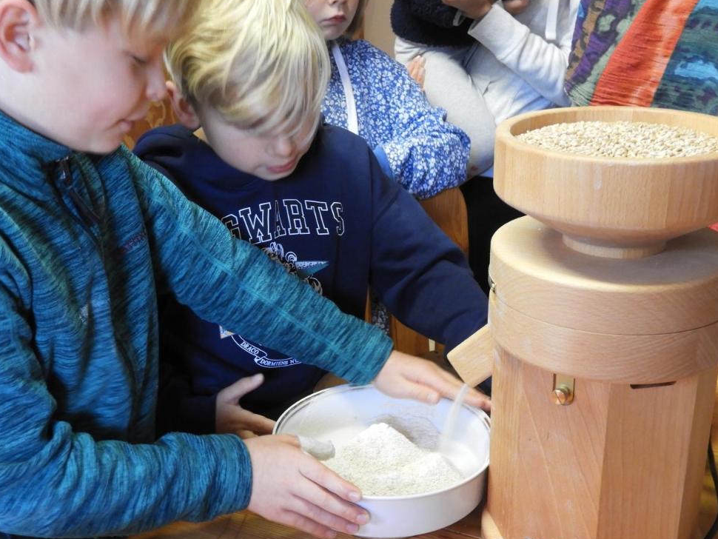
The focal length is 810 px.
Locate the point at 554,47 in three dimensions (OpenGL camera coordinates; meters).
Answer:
(0.45, 0.51, -1.90)

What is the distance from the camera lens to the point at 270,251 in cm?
107

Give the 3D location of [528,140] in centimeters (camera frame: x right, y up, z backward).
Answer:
(13, 10, -63)

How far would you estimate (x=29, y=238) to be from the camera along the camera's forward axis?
2.16 feet

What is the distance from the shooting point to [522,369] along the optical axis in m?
0.66

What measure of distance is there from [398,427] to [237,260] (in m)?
0.27

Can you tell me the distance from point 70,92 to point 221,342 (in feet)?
1.60

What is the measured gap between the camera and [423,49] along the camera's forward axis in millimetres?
1985

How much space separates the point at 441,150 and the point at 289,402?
1.83 ft

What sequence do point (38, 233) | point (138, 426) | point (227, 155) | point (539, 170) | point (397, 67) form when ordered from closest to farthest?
point (539, 170) → point (38, 233) → point (138, 426) → point (227, 155) → point (397, 67)

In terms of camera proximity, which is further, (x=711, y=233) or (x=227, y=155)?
(x=227, y=155)

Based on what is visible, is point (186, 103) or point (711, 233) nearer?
point (711, 233)

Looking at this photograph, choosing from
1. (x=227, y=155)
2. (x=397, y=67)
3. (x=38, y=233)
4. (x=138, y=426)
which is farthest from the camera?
(x=397, y=67)

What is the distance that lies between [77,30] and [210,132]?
0.39 m

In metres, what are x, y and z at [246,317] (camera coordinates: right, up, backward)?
(-0.13, -0.06, -0.94)

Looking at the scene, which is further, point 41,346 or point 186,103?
point 186,103

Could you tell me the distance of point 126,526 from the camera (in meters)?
0.68

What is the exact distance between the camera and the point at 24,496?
2.06ft

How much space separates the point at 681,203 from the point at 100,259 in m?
0.50

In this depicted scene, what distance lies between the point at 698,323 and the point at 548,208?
144mm

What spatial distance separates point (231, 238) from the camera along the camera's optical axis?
3.06 ft

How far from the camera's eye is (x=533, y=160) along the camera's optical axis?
0.57 m

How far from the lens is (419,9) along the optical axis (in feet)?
6.27
